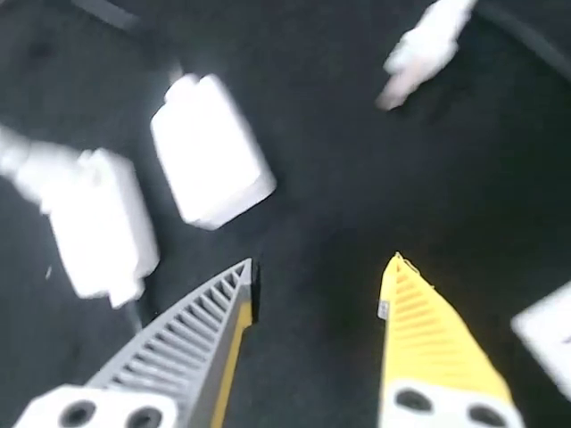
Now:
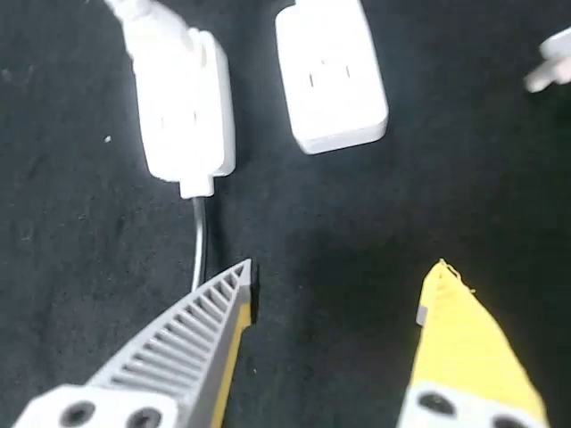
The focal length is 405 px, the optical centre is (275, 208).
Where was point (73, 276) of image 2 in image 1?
hidden
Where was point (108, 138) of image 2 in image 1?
[48, 274]
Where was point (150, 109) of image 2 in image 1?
[64, 235]
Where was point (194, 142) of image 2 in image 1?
[107, 251]
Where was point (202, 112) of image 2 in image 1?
[108, 223]
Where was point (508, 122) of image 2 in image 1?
[379, 140]
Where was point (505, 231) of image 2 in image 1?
[413, 236]
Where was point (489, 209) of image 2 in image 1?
[391, 221]
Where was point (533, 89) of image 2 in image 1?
[389, 105]
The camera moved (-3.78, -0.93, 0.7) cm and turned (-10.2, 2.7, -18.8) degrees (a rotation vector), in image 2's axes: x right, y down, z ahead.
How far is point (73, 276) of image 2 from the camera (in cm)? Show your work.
Same point in image 1: hidden, so can't triangulate
Depth by eye ≈ 16.1 cm
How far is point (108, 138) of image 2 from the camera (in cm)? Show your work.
Same point in image 1: (48, 274)
Lens distortion: small
With the camera's turn undone = (48, 274) rotated by (10.2, -2.7, 18.8) degrees = (24, 121)
Shift in x = 24 - 108 = -84 px
Pixels from centre = 24 - 275 = -251 px
Depth = (focal length × move right - pixels from centre × move ahead) / shift = (405 × (-3.78) - (-251) × 0.7) / (-84) = (-1530.9 - (-175.7)) / (-84) = -1355.2 / (-84) = 16.1 cm
